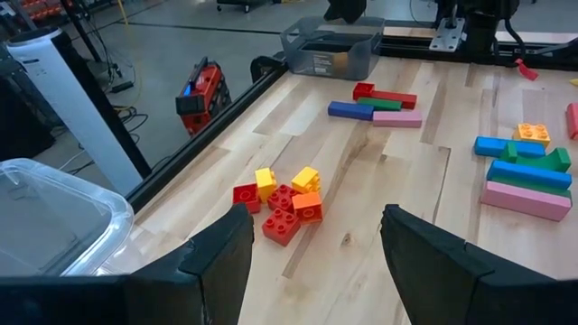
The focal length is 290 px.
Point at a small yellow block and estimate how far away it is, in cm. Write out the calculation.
Location: (305, 184)
Edge pixels: (292, 182), (319, 178)
Size in pixels = √((319 - 292)² + (182 - 178)²) = 27 px
Actual size ≈ 3.4 cm
Depth = focal length · actual size / size in pixels = 290 · 3.4 / 27 = 36.5 cm
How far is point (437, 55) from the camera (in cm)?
60.0
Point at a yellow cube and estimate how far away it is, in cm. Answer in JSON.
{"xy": [264, 174], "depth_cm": 38.1}
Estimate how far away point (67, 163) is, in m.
1.982
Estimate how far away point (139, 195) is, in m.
0.406
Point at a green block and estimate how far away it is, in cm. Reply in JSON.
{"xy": [382, 105], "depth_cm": 49.2}
